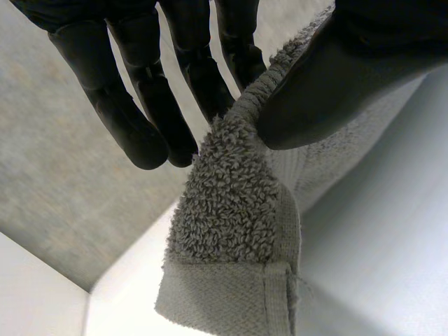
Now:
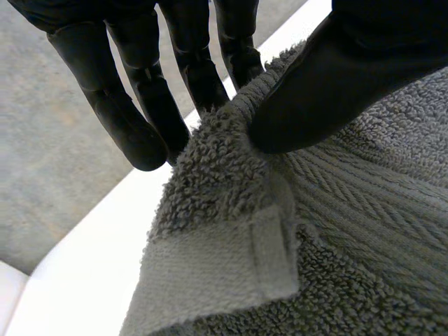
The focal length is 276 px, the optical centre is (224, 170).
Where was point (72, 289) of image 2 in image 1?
[133, 298]
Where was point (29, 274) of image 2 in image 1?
[89, 292]
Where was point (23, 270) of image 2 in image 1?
[84, 288]
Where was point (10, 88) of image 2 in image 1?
[86, 157]
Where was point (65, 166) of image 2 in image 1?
[117, 211]
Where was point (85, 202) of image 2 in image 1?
[130, 237]
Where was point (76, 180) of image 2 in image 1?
[124, 220]
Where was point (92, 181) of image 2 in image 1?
[136, 221]
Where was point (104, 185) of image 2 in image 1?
[144, 224]
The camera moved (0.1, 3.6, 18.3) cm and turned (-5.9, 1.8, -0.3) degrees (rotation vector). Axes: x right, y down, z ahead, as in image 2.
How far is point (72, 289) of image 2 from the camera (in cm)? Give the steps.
In image 1: (133, 298)
Lens distortion: small
With the camera's turn undone = (133, 298) rotated by (5.9, -1.8, 0.3) degrees = (127, 266)
Disparity in x = 127 − 72 = 55 px
Pixels from centre = 127 − 224 = -97 px
Depth = (focal length × move right − pixels from centre × move ahead) ÷ disparity = (276 × 0.1 − (-97) × 18.3) ÷ 55 = (27.6 − (-1775.1)) ÷ 55 = 1802.7 ÷ 55 = 32.8 cm
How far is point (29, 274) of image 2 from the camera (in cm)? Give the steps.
In image 1: (89, 292)
Lens distortion: small
With the camera's turn undone = (89, 292) rotated by (5.9, -1.8, 0.3) degrees = (83, 260)
Disparity in x = 83 − 29 = 54 px
Pixels from centre = 83 − 224 = -141 px
Depth = (focal length × move right − pixels from centre × move ahead) ÷ disparity = (276 × 0.1 − (-141) × 18.3) ÷ 54 = (27.6 − (-2580.3)) ÷ 54 = 2607.9 ÷ 54 = 48.3 cm
